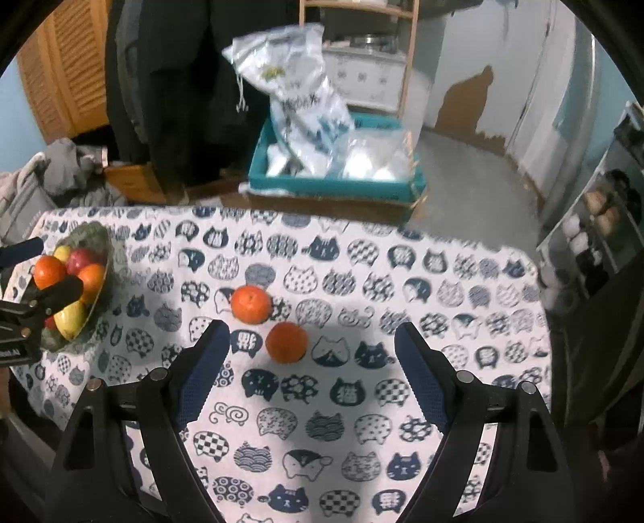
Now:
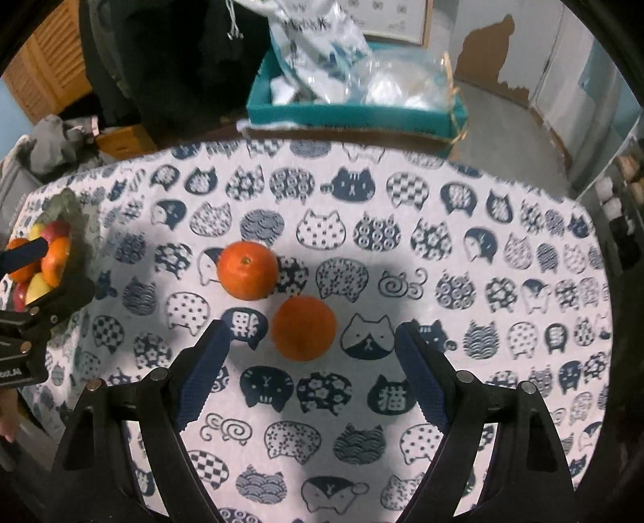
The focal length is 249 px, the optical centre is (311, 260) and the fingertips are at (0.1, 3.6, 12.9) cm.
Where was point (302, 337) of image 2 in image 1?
[284, 347]
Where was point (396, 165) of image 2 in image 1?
[356, 234]
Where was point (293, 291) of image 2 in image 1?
[280, 319]
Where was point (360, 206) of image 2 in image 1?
[328, 264]
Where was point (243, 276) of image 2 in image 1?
[248, 308]
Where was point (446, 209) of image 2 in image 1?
[391, 265]
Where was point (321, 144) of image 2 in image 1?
[303, 217]
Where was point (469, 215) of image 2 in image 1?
[408, 268]
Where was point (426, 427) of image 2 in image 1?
[373, 417]
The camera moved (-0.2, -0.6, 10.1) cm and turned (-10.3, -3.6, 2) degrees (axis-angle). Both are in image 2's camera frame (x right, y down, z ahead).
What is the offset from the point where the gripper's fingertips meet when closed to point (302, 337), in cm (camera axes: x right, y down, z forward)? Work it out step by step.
Same point in image 1: (284, 347)
Lens distortion: too large to triangulate
Depth by eye ≈ 15.1 cm
Right of the camera = (x - centre x) · depth / focal length = (302 - 311) · 15.1 / 249 = -0.5 cm
Down from the camera = (y - centre y) · depth / focal length = (337 - 260) · 15.1 / 249 = 4.7 cm
From the fingertips = (right, down, depth) - fingertips = (-0.5, 4.7, 15.1) - (0.1, 3.6, 12.9) = (-0.6, 1.1, 2.2) cm
Between the fingers? no
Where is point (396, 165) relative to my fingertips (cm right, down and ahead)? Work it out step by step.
Same point in image 1: (356, 234)
Lens distortion: too large to triangulate
Depth by eye ≈ 21.3 cm
Right of the camera ≈ 8.1 cm
Down from the camera ≈ -9.0 cm
From the fingertips = (right, down, depth) - fingertips = (8.1, -9.0, 21.3) - (0.1, 3.6, 12.9) = (8.0, -12.6, 8.4) cm
Between the fingers? no
